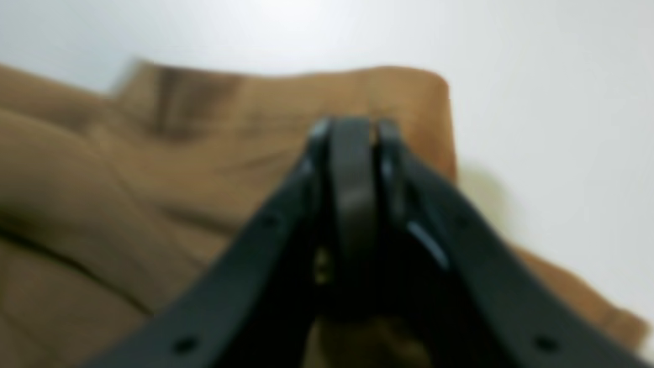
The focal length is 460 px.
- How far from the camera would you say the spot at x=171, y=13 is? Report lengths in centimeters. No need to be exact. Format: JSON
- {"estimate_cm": 20}
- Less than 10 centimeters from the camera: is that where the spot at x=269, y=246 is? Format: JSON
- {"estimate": true}
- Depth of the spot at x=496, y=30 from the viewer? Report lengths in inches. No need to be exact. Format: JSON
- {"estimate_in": 6}
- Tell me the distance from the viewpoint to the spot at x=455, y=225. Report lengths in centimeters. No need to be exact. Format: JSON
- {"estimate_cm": 8}
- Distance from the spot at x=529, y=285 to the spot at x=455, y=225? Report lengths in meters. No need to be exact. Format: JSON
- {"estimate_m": 0.02}
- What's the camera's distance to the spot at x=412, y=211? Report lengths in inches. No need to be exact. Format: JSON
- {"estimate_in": 4}
